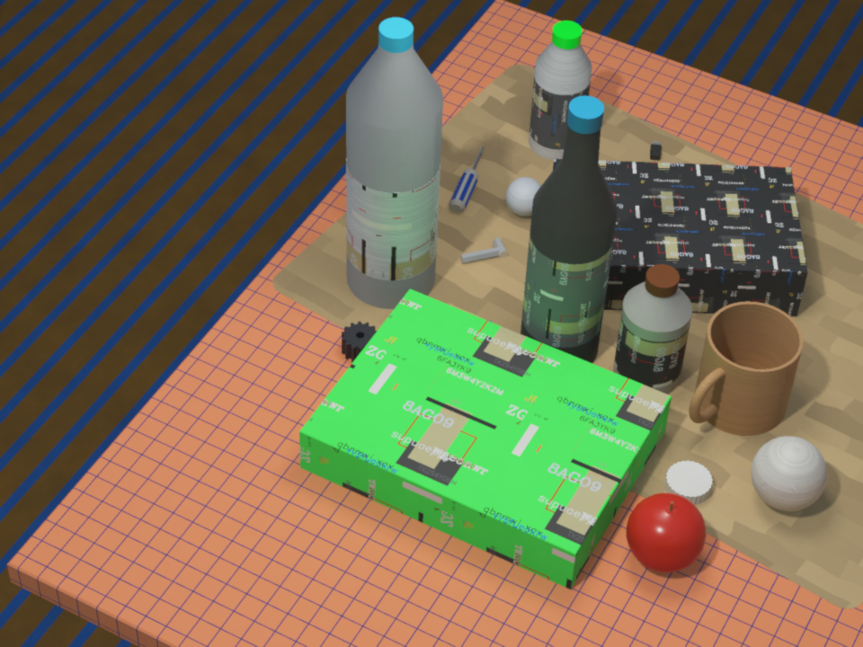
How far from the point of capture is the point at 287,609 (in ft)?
5.36

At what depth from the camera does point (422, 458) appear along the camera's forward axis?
1.68 m

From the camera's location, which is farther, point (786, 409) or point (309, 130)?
point (309, 130)

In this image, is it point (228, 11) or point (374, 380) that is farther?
point (228, 11)

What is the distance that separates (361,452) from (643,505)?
24.9cm

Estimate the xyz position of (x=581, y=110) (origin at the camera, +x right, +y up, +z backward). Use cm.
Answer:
(12.7, 18.1, -162.7)

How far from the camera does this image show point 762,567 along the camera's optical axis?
1.68 metres

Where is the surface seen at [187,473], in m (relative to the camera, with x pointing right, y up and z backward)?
(-0.220, -0.135, -1.730)

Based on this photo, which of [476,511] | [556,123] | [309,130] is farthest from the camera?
[309,130]

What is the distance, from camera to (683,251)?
6.084 feet

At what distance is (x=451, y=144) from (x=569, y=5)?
148.6cm

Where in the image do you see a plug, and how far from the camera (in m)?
[655,151], 2.037 m

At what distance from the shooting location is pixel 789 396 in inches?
70.14

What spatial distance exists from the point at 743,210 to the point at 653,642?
48.6cm

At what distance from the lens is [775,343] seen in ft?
5.88

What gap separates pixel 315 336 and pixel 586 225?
313 mm

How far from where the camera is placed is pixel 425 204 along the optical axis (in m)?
1.79

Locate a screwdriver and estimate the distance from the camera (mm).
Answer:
(465, 187), 1973 mm

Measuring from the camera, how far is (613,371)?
1826mm
